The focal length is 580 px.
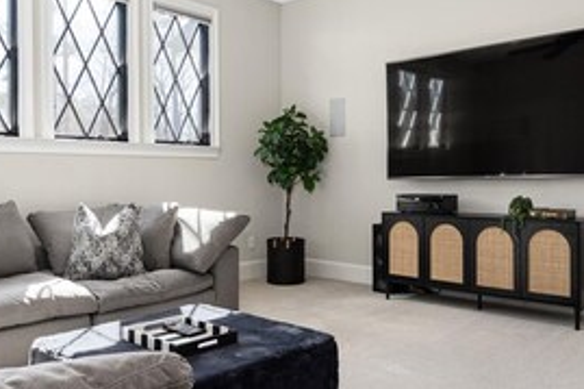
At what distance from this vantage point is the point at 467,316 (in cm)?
408

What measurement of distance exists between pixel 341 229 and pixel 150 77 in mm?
2201

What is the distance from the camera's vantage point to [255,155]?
559 cm

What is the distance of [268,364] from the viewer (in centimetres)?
209

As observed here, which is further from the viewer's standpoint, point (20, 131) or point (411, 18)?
point (411, 18)

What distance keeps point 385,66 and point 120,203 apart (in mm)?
2512

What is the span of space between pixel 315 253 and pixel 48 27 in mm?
3088

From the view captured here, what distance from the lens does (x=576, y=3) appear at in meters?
4.04

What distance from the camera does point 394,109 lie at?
493 cm

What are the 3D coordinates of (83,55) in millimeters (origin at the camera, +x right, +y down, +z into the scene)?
(-1588, -1057, 4357)

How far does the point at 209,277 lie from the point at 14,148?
63.3 inches

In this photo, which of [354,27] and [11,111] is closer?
[11,111]

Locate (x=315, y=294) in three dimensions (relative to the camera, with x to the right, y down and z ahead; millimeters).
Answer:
(187, 812, 4788)

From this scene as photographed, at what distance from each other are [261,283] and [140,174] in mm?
1525

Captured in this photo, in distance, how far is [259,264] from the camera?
561 centimetres

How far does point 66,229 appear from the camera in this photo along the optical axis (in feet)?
11.9

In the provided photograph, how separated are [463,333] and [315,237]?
223 centimetres

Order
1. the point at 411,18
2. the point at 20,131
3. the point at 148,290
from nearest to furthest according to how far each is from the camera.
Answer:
the point at 148,290 < the point at 20,131 < the point at 411,18

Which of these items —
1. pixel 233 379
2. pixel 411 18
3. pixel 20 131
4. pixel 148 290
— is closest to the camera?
pixel 233 379

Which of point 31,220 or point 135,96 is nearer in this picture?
point 31,220

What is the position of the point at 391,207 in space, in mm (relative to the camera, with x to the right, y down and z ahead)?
(872, 110, 5151)

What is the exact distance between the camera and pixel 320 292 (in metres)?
4.88

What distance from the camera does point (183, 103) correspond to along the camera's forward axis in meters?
5.17
